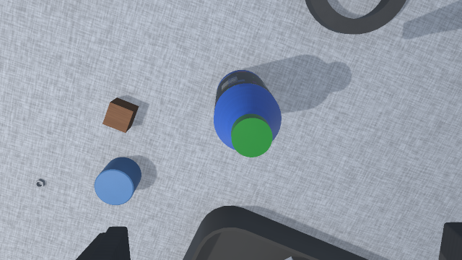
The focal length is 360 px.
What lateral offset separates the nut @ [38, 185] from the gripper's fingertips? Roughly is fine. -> 25 cm left.
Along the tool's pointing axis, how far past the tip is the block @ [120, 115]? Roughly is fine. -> Roughly 30 cm.
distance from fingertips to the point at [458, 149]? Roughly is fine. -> Roughly 44 cm.
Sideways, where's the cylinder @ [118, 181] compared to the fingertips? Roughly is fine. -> 14 cm left.
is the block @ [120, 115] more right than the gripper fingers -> No.
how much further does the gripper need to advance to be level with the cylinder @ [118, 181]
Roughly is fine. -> Roughly 28 cm.
